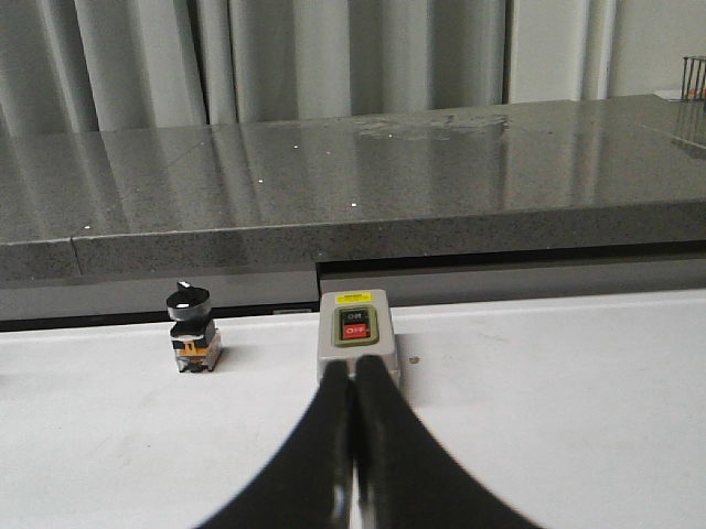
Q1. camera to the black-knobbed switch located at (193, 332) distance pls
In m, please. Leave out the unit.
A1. 0.440

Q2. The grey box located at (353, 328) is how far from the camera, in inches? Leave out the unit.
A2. 16.0

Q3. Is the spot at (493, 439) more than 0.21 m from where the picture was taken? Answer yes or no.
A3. Yes

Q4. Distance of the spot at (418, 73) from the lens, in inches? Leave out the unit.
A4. 40.4

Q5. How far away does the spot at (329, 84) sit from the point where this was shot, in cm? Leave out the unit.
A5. 104.1

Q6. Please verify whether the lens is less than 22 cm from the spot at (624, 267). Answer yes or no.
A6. No

